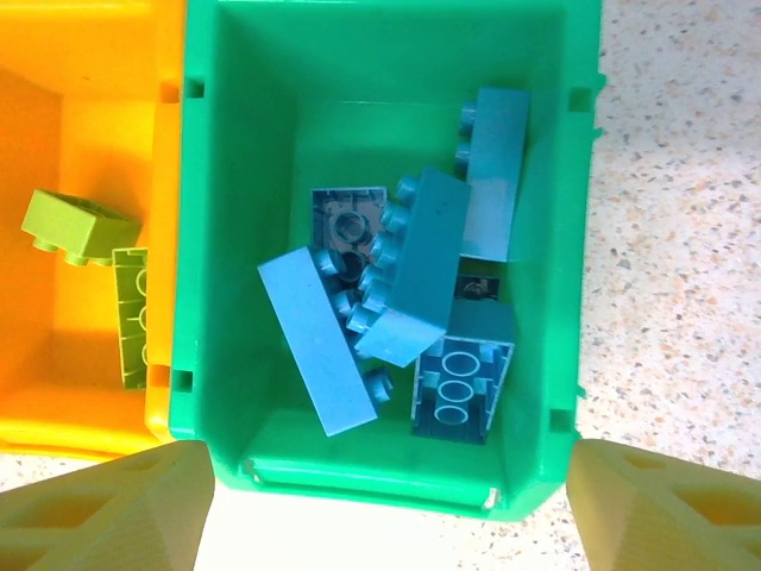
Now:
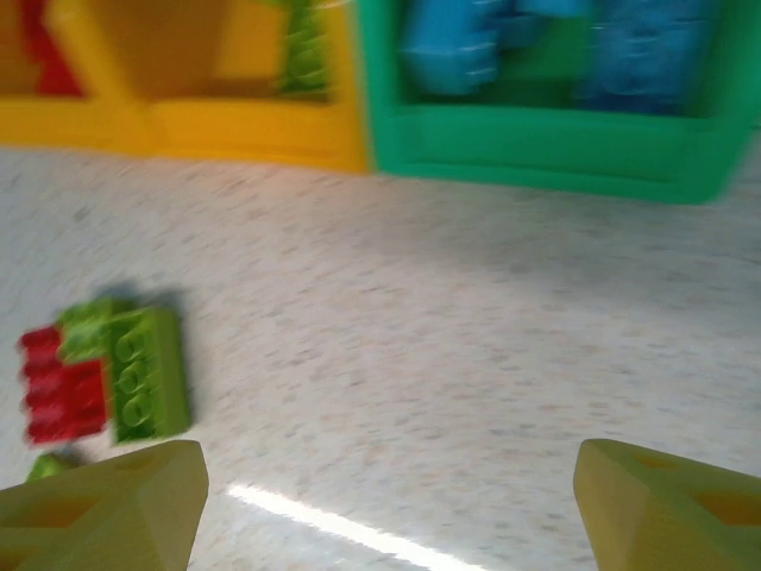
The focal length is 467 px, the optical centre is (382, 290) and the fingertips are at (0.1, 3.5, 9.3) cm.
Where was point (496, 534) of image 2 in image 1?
out of view
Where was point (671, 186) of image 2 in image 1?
[480, 515]
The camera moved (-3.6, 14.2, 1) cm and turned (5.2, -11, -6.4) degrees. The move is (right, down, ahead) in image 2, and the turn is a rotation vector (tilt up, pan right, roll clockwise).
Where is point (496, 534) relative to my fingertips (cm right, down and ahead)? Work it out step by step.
Match in image 1: out of view, so can't triangulate
Depth ≈ 19.0 cm
Right of the camera = (x - centre x) × depth / focal length = (496 - 382) × 19.0 / 467 = 4.6 cm
Down from the camera = (y - centre y) × depth / focal length = (534 - 290) × 19.0 / 467 = 9.9 cm
Offset = (right, down, depth) - fingertips = (4.6, 9.9, 19.0) - (0.1, 3.5, 9.3) = (4.5, 6.4, 9.7) cm
Between the fingers? no
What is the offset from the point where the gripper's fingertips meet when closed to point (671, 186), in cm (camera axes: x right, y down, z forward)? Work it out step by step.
Match in image 1: (480, 515)
Lens distortion: small
With the camera's turn undone = (480, 515) rotated by (-5.2, 11, 6.4) degrees = (555, 601)
Parallax in y = 601 - 186 = 415 px
Pixels from centre = 601 - 290 = 311 px
Depth = (focal length × move down - pixels from centre × move ahead) / parallax = (467 × 14.2 - 311 × 1) / 415 = (6631.4 - 311) / 415 = 6320.4 / 415 = 15.2 cm
Right of the camera = (x - centre x) × depth / focal length = (671 - 382) × 15.2 / 467 = 9.4 cm
Down from the camera = (y - centre y) × depth / focal length = (186 - 290) × 15.2 / 467 = -3.4 cm
Offset = (right, down, depth) - fingertips = (9.4, -3.4, 15.2) - (0.1, 3.5, 9.3) = (9.3, -6.9, 5.9) cm
Between the fingers? no
